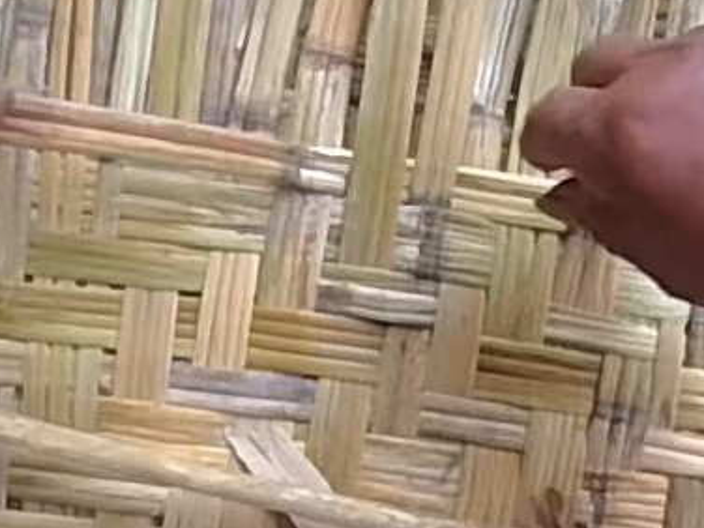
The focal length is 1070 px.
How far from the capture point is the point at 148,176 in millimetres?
398

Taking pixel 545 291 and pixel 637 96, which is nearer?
pixel 637 96

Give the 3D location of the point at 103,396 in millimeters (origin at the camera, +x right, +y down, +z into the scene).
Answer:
(-92, 49, 400)

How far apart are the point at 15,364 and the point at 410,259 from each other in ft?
0.49

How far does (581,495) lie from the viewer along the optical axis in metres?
0.40

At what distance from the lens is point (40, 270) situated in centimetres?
39.8

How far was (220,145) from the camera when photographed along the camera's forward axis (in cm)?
37.9

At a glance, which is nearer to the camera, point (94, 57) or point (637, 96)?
point (637, 96)

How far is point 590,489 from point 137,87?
22.7cm

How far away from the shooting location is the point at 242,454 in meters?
0.40

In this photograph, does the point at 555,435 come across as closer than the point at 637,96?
No

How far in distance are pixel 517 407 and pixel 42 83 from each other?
0.21m

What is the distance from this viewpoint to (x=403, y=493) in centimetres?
40.5

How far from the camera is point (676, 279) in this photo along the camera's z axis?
0.924 feet

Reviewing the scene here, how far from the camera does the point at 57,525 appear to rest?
400 millimetres

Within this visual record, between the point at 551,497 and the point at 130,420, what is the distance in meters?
0.16

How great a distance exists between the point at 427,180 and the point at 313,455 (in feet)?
0.37

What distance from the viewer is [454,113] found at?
0.40 m

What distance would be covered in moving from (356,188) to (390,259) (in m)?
0.03

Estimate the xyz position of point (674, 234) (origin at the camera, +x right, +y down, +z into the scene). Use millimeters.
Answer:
(82, -7, 269)

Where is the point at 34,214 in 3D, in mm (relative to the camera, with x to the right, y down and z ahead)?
(-115, -18, 398)
